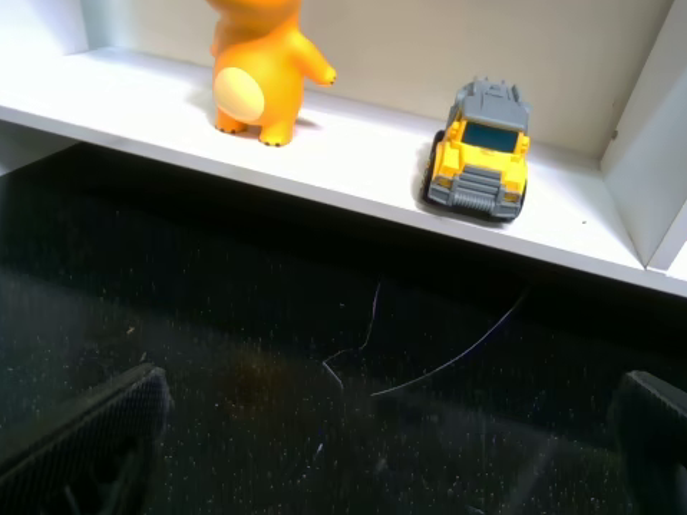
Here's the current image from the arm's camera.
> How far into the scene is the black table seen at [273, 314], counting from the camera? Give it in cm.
approximately 33.6 cm
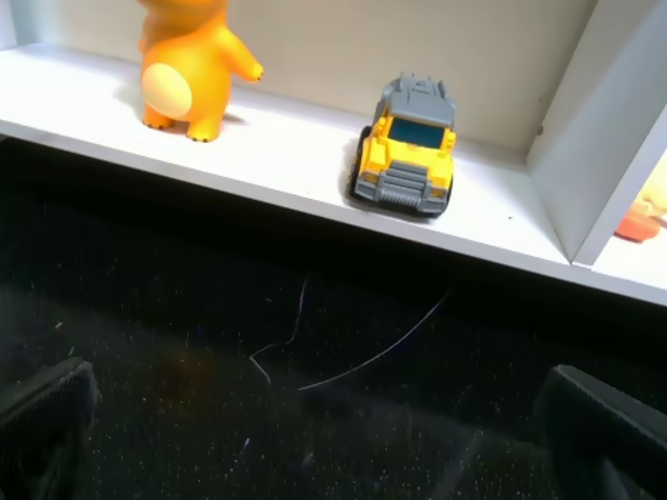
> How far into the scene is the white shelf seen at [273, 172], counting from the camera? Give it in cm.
approximately 32.0 cm
